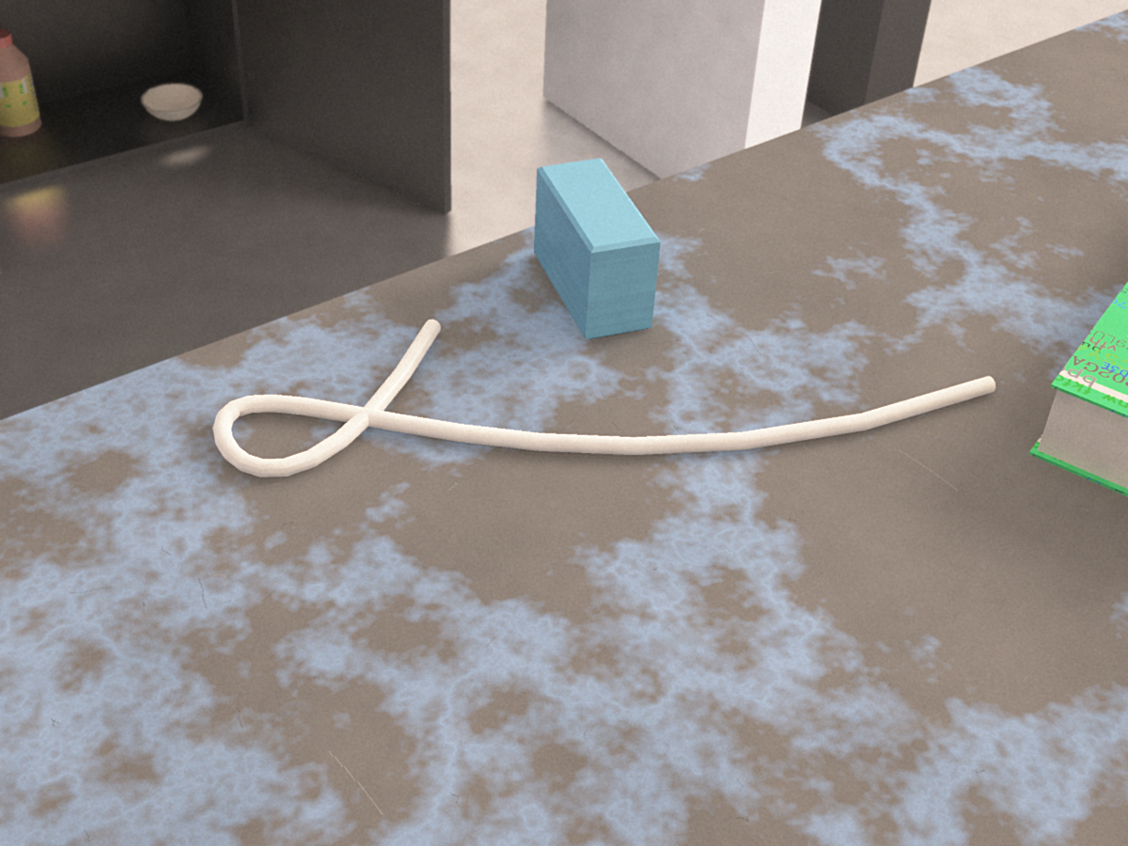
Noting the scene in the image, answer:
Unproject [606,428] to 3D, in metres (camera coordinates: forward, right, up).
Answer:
(0.418, 0.012, -0.001)

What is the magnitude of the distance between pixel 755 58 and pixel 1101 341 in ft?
4.710

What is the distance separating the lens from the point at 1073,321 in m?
0.467

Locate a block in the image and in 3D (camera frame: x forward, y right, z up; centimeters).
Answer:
(595, 248), at (42.8, 0.9, 5.0)

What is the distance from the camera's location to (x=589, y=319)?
1.452 ft

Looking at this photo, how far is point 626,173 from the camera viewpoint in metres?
2.043

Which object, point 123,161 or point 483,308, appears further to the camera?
point 123,161

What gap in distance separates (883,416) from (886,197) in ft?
0.413

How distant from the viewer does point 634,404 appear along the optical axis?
1.399ft

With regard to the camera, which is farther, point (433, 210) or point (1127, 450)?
point (433, 210)

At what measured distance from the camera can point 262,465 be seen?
39.3 centimetres

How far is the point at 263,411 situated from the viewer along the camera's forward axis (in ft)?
1.361

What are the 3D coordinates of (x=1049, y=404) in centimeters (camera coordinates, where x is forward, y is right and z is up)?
(43.5, 14.1, 0.5)

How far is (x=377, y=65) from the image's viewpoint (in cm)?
187.1

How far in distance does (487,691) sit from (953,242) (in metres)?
0.246

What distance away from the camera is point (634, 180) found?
2031mm

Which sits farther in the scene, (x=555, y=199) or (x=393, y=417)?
(x=555, y=199)

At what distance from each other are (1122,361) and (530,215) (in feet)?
5.161
